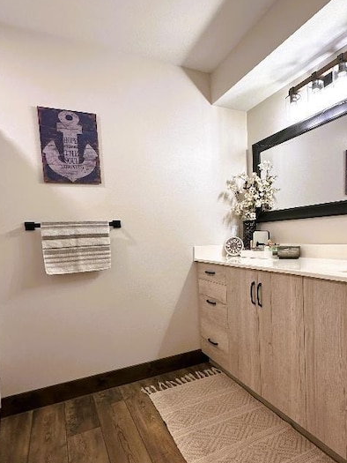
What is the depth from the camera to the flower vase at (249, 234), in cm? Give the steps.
Edge pixels: (248, 219), (248, 249)
Actual size parallel to the image plane ≈ 26.7 cm
Size in pixels = 249 - 219 = 30 px
Focal length ≈ 300 px
Depth = focal length × actual size / size in pixels = 300 × 26.7 / 30 = 267.0 cm
